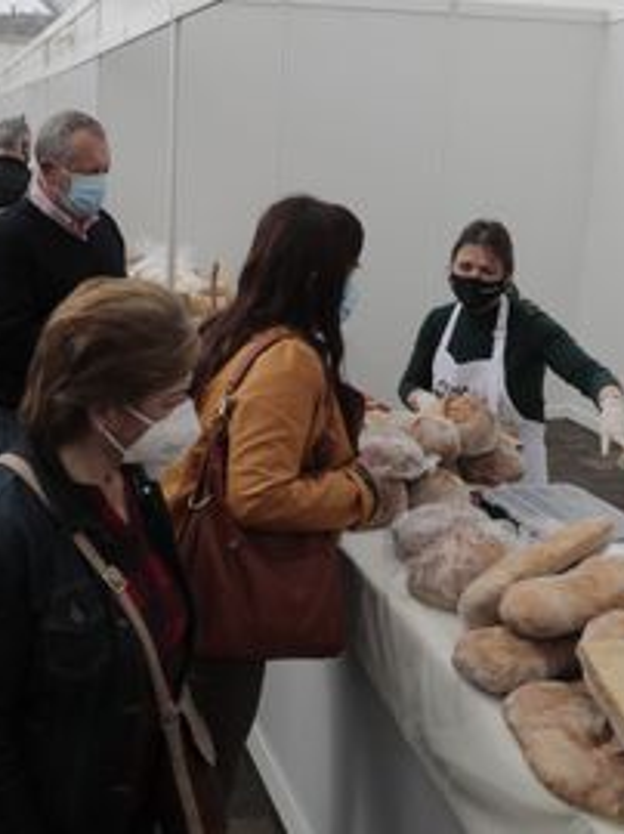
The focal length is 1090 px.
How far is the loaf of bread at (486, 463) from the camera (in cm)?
251.6
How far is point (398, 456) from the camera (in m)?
2.248
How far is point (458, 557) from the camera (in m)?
1.919
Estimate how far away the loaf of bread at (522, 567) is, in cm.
173.3
